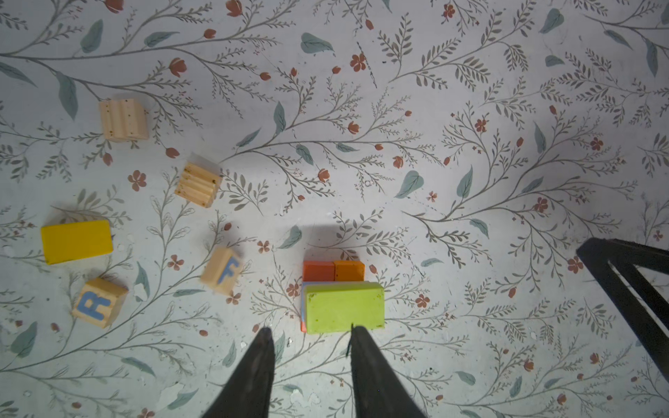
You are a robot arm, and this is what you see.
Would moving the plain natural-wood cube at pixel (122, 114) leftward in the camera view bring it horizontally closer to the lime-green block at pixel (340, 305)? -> No
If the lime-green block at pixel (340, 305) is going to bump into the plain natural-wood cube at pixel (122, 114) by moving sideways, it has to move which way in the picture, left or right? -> Left
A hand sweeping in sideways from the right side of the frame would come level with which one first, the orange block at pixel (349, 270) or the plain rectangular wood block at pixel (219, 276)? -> The orange block
